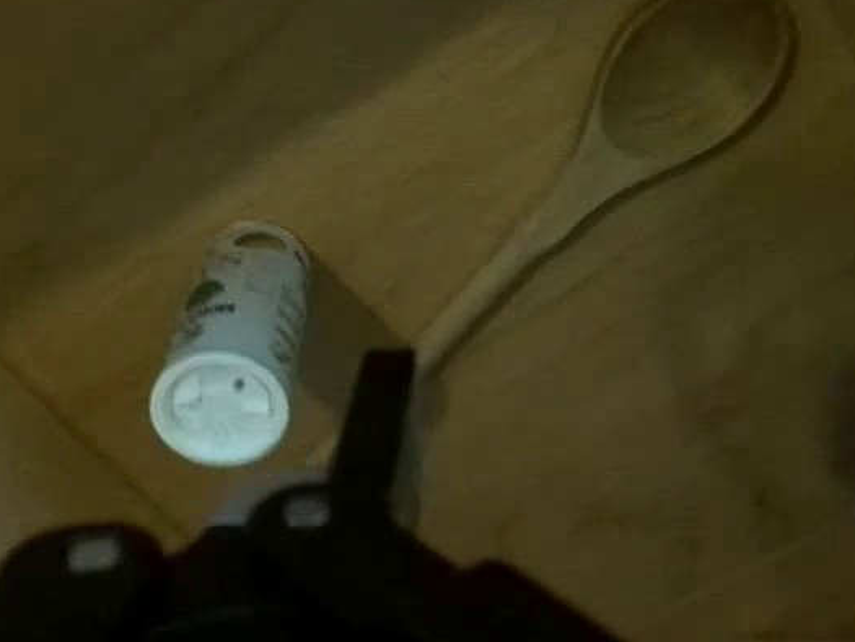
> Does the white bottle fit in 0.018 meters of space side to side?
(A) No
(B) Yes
A
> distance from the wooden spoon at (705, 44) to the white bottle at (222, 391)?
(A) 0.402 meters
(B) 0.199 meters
B
